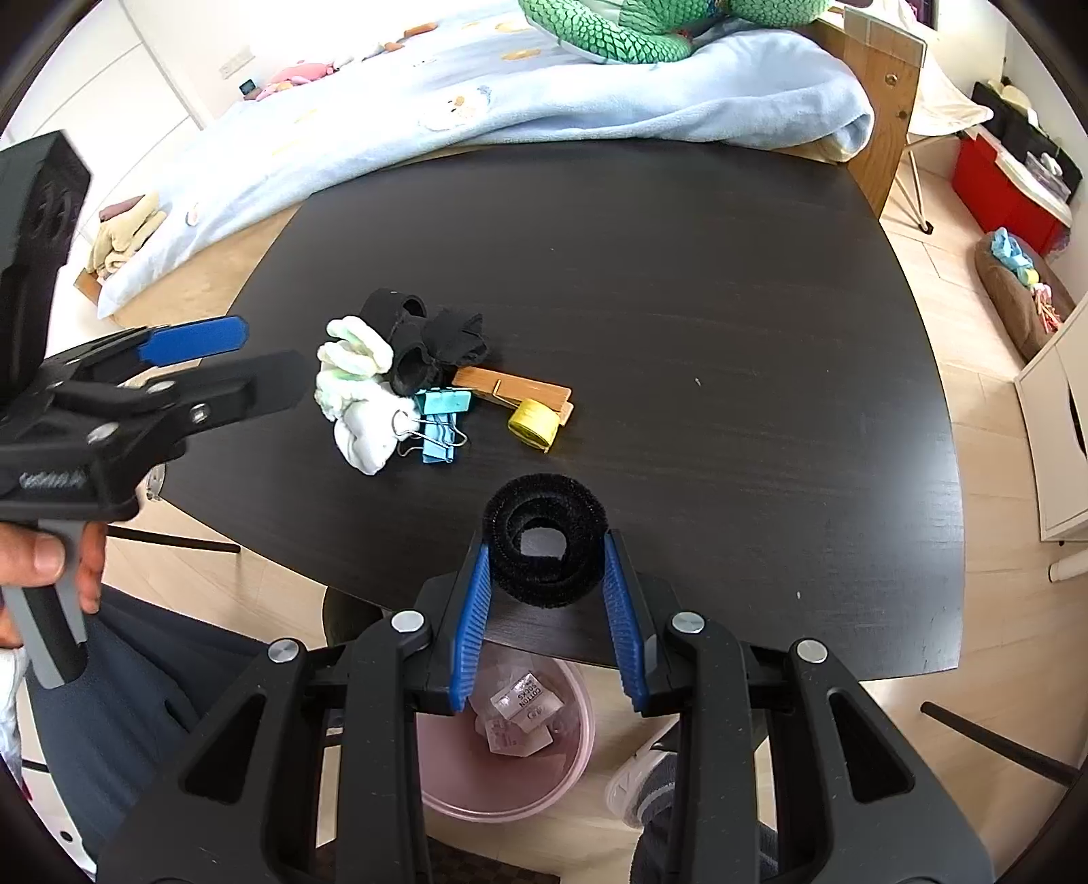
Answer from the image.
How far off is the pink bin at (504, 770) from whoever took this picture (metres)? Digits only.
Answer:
0.36
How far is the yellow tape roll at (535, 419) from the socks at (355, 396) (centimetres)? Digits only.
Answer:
8
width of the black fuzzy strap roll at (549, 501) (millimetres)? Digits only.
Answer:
35
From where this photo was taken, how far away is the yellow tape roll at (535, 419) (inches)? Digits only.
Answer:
7
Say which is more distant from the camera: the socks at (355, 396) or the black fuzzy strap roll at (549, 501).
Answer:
socks
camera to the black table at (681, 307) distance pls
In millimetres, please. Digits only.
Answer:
208
